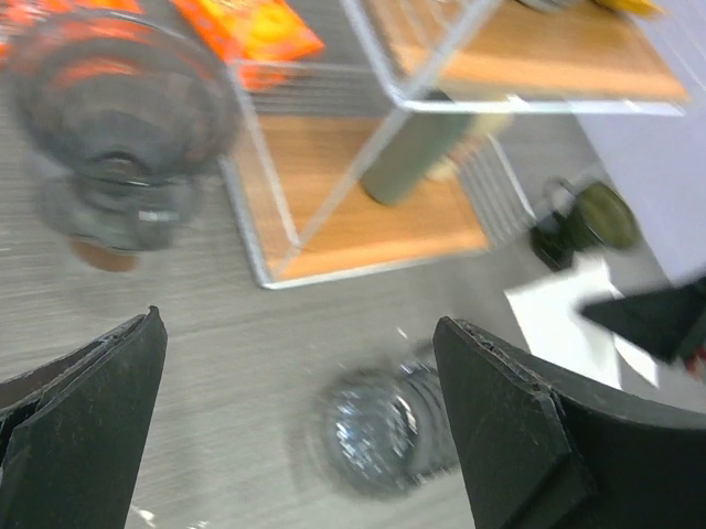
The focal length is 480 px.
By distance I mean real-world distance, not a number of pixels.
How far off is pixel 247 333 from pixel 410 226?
0.227 meters

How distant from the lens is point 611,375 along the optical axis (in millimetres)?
477

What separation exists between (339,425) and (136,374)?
0.305 m

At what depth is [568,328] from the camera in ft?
1.462

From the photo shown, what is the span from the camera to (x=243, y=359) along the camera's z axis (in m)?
0.400

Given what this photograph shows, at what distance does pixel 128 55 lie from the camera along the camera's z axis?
239 mm

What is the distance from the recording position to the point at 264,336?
16.39 inches

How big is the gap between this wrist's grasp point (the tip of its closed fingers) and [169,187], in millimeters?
103

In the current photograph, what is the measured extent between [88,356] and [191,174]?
137 millimetres

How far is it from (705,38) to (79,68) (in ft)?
2.763

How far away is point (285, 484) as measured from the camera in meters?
0.373

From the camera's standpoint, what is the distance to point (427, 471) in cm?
40.1

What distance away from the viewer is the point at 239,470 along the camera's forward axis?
1.189 feet

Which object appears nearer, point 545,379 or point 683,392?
point 545,379

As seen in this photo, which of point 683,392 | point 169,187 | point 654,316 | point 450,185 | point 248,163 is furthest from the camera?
point 683,392

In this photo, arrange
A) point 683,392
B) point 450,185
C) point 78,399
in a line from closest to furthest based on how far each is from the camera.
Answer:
point 78,399 → point 450,185 → point 683,392

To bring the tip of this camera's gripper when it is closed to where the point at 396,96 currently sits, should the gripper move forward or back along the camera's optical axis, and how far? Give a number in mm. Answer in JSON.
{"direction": "forward", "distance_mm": 102}

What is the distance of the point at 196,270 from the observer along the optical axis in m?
0.413

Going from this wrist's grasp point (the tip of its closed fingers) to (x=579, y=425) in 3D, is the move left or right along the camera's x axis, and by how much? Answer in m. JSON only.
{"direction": "right", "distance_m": 0.050}

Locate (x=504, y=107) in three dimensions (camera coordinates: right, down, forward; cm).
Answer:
(9.3, -9.7, 30.2)

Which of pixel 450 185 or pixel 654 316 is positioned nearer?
pixel 654 316

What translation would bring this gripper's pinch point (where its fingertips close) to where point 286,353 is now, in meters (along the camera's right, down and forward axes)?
(-0.044, 0.060, 0.272)

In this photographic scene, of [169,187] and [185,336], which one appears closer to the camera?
[169,187]

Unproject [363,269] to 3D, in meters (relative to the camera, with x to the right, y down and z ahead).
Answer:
(0.010, 0.005, 0.498)

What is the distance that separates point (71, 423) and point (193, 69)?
0.210 meters

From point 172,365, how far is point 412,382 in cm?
20.4

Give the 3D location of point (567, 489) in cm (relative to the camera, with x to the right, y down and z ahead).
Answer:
(3.4, 3.6, 7.8)
